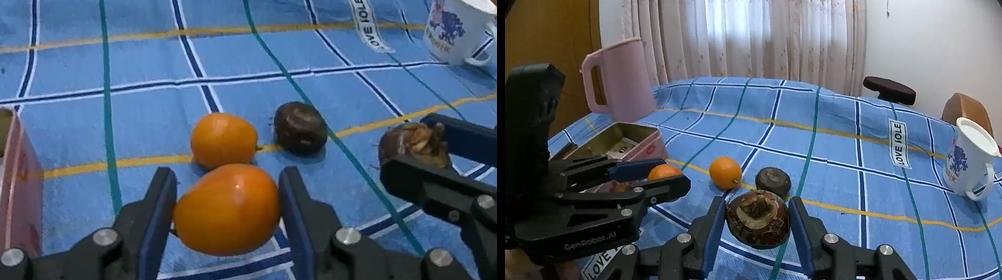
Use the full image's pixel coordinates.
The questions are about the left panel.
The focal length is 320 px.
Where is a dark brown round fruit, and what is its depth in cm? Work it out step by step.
Pixel: (299, 127)
Edges: (300, 102), (300, 157)
Apparent size = 157 - 102 = 55 px
True size ≈ 3.7 cm
Distance = focal length · true size / apparent size = 320 · 3.7 / 55 = 21.5 cm
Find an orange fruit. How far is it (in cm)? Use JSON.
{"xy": [228, 208], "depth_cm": 10.1}
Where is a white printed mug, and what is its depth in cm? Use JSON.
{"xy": [458, 25], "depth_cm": 32.1}
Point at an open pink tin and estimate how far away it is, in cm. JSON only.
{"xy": [19, 156], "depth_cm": 13.7}
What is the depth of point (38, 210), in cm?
14.6
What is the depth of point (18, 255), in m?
0.063
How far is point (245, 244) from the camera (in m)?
0.102
